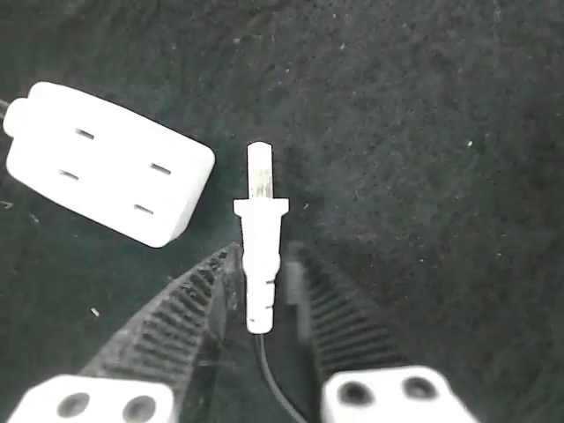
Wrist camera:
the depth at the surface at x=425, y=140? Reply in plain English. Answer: The surface at x=425, y=140 lies at roughly 4.8 inches from the camera.
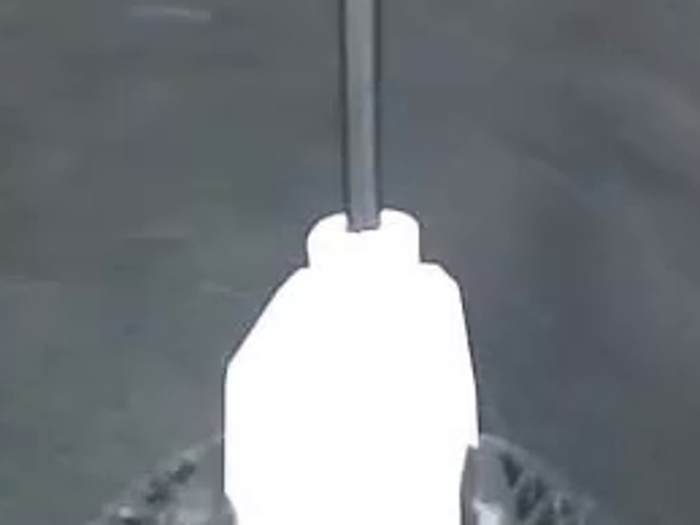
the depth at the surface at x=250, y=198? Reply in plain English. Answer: The surface at x=250, y=198 lies at roughly 6.5 inches from the camera.
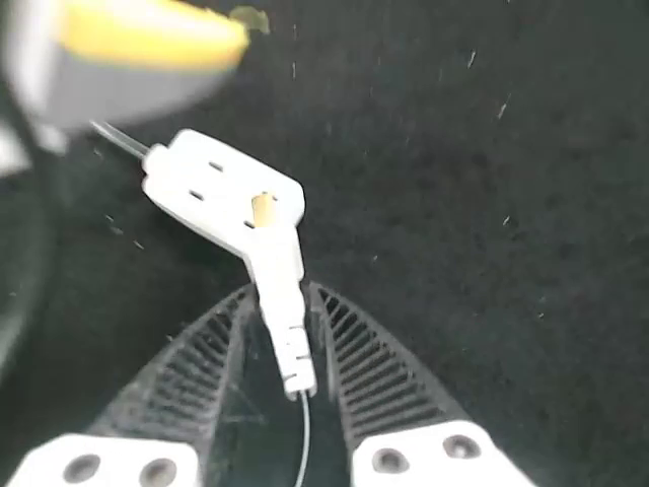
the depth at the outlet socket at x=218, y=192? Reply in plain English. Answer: The outlet socket at x=218, y=192 lies at roughly 6.0 inches from the camera.
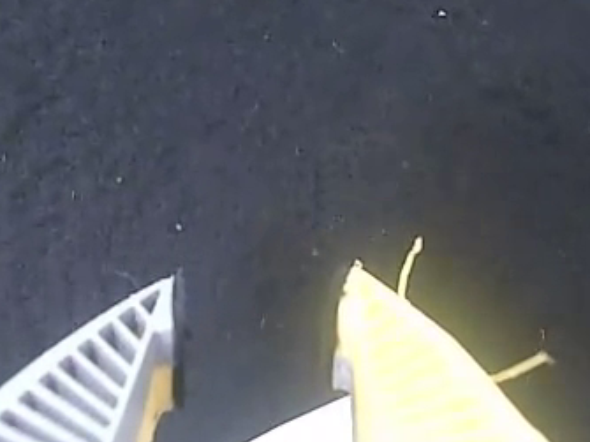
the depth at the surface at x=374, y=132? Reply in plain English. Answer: The surface at x=374, y=132 lies at roughly 7.6 inches from the camera.
